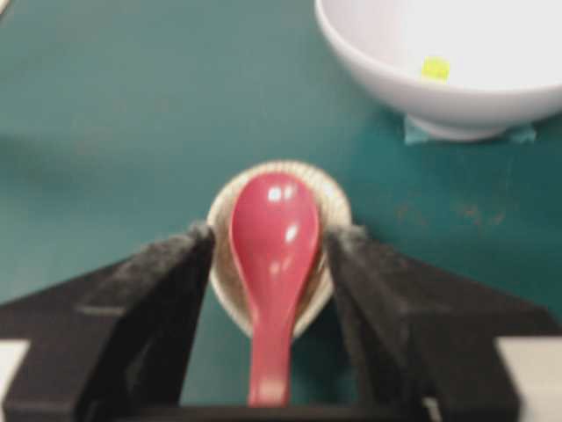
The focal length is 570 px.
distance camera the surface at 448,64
302 mm

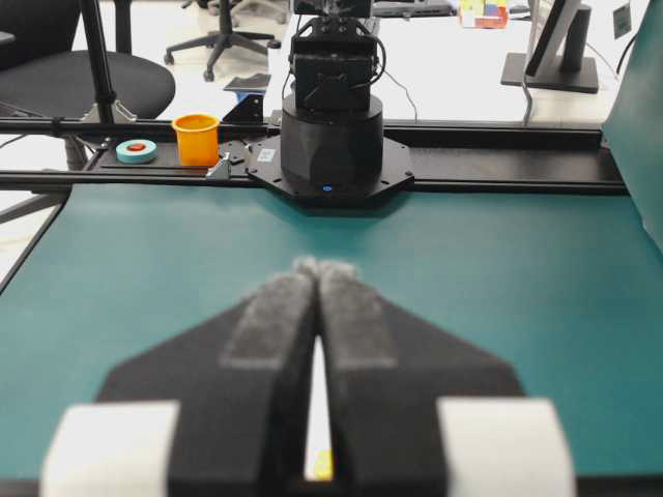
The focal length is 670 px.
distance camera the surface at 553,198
823 mm

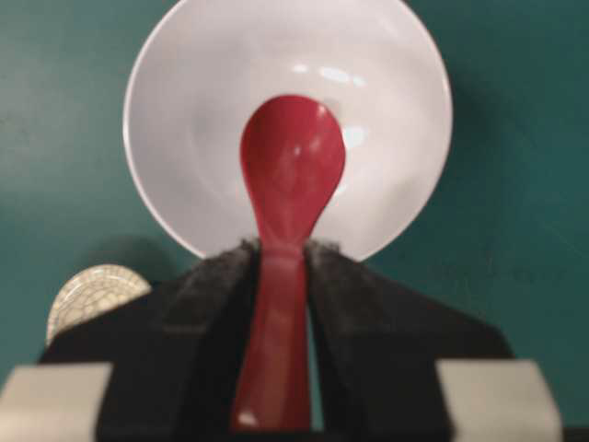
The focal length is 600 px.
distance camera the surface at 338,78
336 mm

